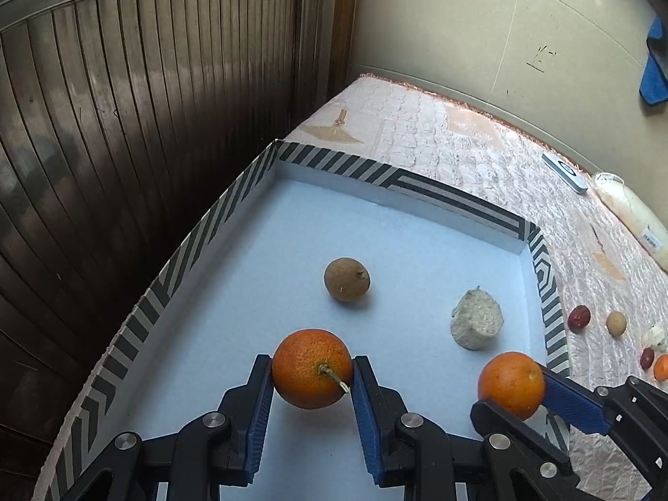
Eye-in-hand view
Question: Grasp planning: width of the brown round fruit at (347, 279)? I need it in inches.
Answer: About 0.9 in

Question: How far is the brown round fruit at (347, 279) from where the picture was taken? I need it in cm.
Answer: About 15.7 cm

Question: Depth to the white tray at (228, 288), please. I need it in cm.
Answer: About 17.2 cm

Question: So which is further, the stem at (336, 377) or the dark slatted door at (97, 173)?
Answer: The dark slatted door

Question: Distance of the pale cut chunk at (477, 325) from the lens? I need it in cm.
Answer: About 14.8 cm

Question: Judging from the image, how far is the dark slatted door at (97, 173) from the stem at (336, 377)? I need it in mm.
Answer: About 254 mm

